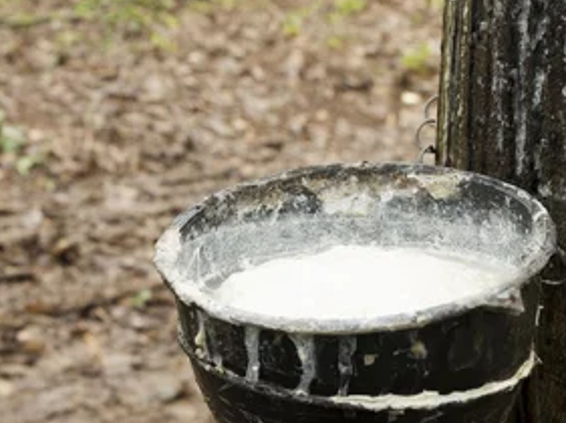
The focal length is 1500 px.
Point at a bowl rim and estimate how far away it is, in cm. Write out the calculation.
Location: (371, 323)
Opposite edges: (158, 266), (552, 242)
Span in the image = √((552 − 158)² + (266 − 242)²) = 395 px
Real span ≈ 15.0 cm
Depth = focal length × real span / span in the image = 1500 × 15.0 / 395 = 57.0 cm
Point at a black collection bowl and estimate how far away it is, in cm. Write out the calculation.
Location: (369, 369)
Opposite edges: (208, 401), (550, 248)
Span in the image = √((550 − 208)² + (401 − 248)²) = 375 px
Real span ≈ 14.2 cm
Depth = focal length × real span / span in the image = 1500 × 14.2 / 375 = 56.8 cm
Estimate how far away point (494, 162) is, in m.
0.669
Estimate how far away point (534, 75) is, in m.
0.646
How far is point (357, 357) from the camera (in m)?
0.537
